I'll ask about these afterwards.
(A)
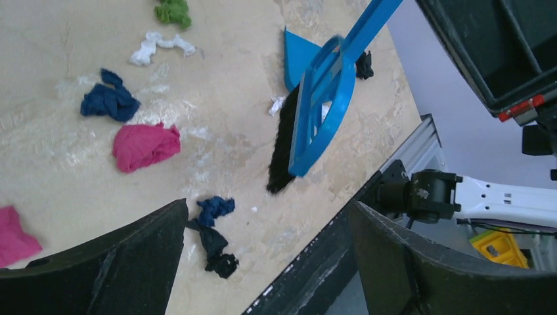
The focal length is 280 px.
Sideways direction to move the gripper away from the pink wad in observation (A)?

Right

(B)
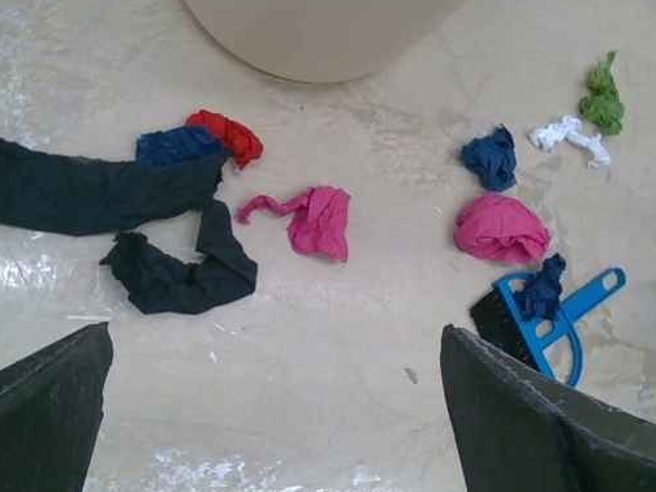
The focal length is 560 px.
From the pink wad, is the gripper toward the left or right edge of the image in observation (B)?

Left

